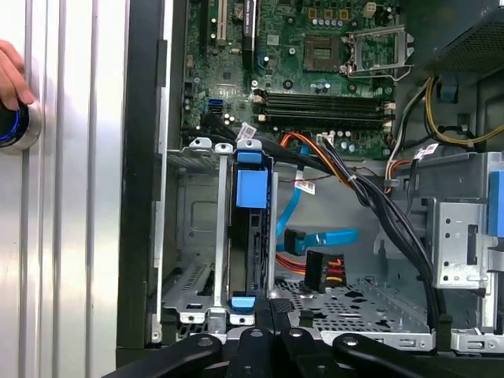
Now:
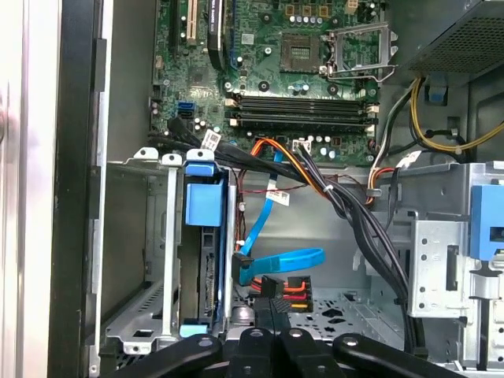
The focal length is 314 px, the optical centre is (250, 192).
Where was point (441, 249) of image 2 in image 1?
[462, 228]
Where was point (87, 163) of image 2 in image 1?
[151, 150]
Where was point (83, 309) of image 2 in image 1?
[148, 281]
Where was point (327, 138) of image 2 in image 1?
[347, 133]
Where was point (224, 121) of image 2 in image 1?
[251, 117]
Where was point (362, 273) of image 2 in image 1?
[379, 259]
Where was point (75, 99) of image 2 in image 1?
[141, 93]
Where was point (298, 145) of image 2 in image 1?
[322, 139]
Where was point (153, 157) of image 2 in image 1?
[206, 146]
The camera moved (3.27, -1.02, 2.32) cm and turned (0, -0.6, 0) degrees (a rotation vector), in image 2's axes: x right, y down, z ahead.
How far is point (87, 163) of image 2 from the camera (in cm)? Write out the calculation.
Same point in image 1: (151, 150)
Lens distortion: small
Without the rotation = (151, 150) rotated by (0, 0.6, 0) degrees = (155, 150)
Shift in x = 155 - 87 = 68 px
Pixels from centre = 155 - 250 = -95 px
Depth = (focal length · move right - pixels from centre · move ahead) / shift = (314 · 3.27 - (-95) · 2.32) / 68 = (1026.78 - (-220.4)) / 68 = 1247.18 / 68 = 18.3 cm
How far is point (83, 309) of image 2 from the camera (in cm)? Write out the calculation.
Same point in image 1: (148, 281)
Lens distortion: small
Without the rotation = (148, 281) rotated by (0, 0.6, 0) degrees = (152, 281)
Shift in x = 152 - 83 = 69 px
Pixels from centre = 152 - 250 = -98 px
Depth = (focal length · move right - pixels from centre · move ahead) / shift = (314 · 3.27 - (-98) · 2.32) / 69 = (1026.78 - (-227.36)) / 69 = 1254.14 / 69 = 18.2 cm
